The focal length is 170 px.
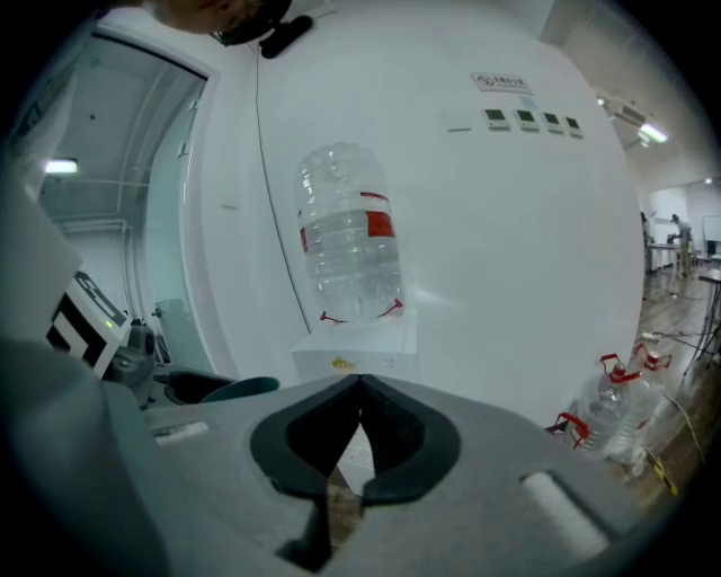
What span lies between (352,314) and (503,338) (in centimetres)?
53.4

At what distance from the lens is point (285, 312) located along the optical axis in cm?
71.8

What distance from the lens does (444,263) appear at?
51.4cm

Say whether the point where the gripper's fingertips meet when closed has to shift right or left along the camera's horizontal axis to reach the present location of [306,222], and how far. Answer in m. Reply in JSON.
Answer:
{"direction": "left", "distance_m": 0.120}

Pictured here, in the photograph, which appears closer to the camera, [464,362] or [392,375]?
[392,375]

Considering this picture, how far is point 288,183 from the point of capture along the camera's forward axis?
0.61 metres

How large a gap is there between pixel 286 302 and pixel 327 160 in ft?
1.87

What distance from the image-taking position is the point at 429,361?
1.891ft

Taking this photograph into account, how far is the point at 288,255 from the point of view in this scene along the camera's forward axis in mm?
664

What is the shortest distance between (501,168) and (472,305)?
1.565 ft

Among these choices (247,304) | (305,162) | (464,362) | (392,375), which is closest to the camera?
(392,375)

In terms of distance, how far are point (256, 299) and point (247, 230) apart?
343 mm

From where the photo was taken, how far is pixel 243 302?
71.3 centimetres

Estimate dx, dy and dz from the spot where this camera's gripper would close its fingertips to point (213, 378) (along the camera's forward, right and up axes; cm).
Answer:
(3.2, -15.5, -4.5)

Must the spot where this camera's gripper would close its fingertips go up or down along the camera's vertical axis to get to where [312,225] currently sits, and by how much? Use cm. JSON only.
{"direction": "up", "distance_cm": 19.4}

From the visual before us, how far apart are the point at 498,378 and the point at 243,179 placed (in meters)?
1.46

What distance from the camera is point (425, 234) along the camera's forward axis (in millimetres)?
517

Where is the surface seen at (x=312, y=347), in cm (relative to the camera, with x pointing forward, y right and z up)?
(38.0, -11.5, -14.0)

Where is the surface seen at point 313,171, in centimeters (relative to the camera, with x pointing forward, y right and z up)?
(34.9, -11.3, 27.5)

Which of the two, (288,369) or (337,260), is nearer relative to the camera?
(337,260)

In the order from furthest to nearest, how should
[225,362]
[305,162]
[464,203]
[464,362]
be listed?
[225,362] > [464,362] > [464,203] > [305,162]

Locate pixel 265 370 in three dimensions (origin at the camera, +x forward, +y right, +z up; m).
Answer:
(0.754, -0.492, -0.420)

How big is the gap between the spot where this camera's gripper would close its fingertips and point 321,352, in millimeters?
280

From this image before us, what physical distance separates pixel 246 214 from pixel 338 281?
2.336 ft

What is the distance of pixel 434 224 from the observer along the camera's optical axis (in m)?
0.50

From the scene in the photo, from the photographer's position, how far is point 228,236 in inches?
26.02

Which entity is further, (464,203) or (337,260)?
(464,203)
